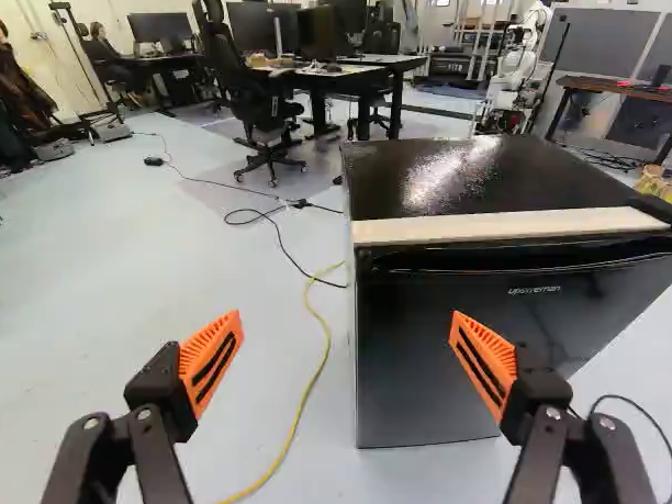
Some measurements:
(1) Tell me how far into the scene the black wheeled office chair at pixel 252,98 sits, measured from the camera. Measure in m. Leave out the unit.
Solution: 1.95
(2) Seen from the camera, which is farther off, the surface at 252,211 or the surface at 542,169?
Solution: surface at 252,211
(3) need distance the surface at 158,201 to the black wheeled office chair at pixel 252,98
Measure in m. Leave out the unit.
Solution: 1.11
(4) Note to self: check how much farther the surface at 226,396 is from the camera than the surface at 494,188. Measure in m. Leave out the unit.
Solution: 0.54
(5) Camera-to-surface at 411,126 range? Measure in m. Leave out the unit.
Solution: 3.52
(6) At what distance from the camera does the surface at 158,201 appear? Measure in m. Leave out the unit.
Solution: 2.19
